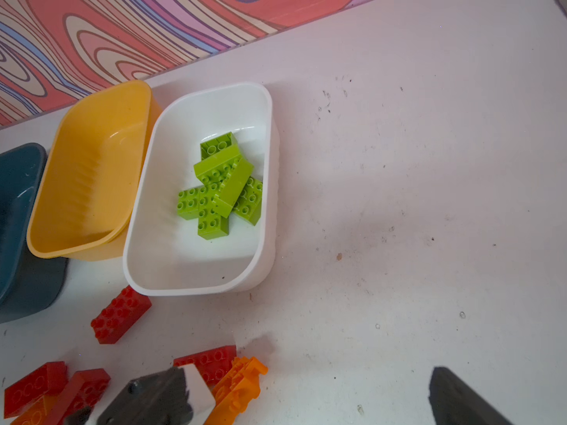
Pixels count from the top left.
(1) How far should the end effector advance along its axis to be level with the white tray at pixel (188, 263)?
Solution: 22.0 cm more.
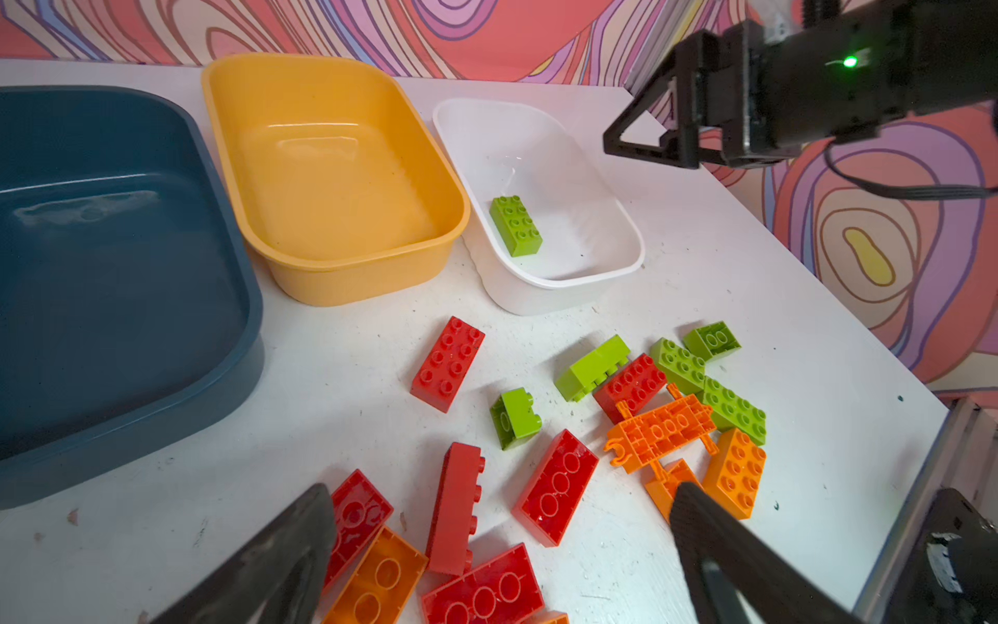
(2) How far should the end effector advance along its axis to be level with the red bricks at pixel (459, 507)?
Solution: 7.2 cm more.
